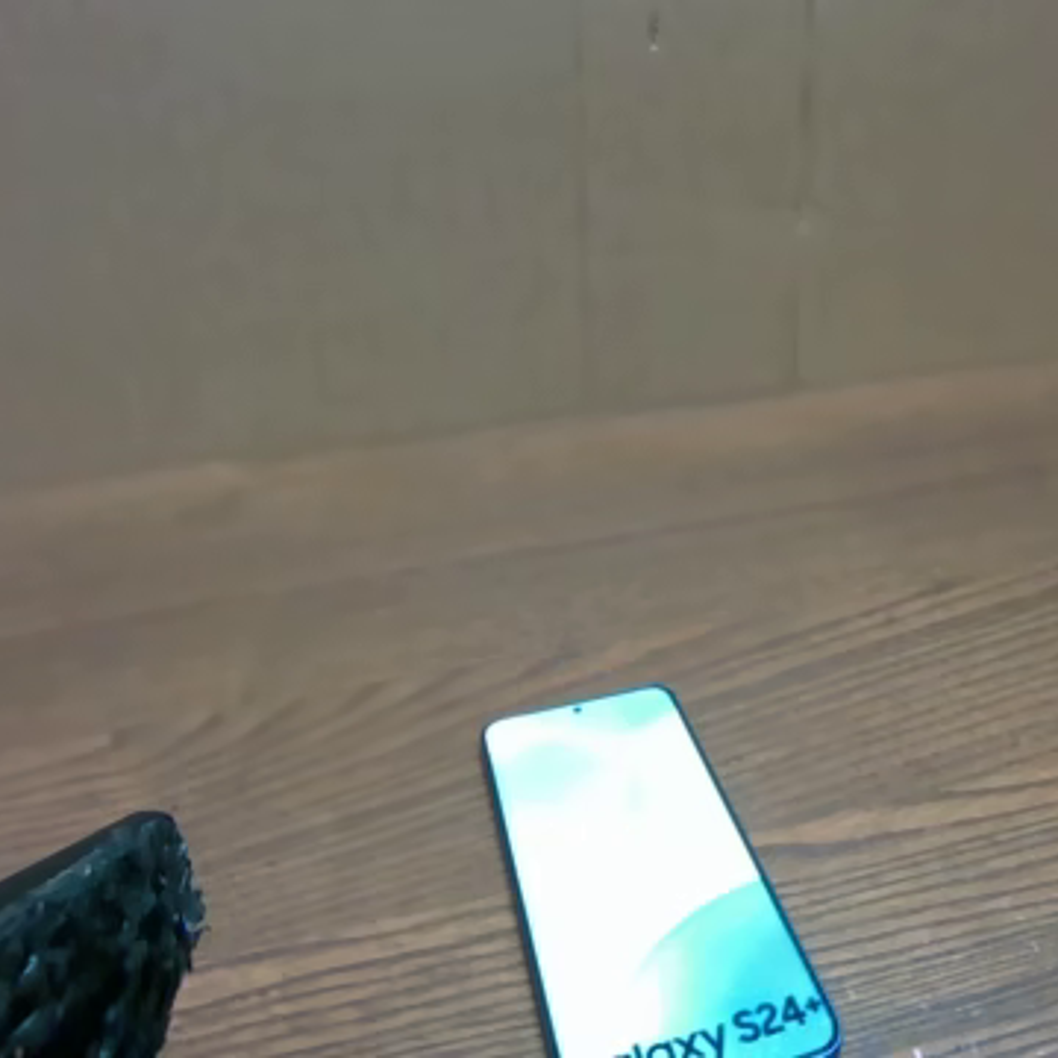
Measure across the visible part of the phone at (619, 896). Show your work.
True span ≈ 7.3 cm
Edge pixels: (523, 918), (758, 865)
Span in pixels = √((758 - 523)² + (918 - 865)²) = 241 px
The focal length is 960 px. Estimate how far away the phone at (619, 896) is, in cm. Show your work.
Distance = focal length · true span / span in pixels = 960 · 7.3 / 241 = 29.1 cm
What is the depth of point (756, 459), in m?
0.57
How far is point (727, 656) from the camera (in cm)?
40.6
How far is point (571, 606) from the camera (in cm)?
43.8
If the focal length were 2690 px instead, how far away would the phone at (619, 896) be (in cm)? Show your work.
Distance = focal length · true span / span in pixels = 2690 · 7.3 / 241 = 81.5 cm
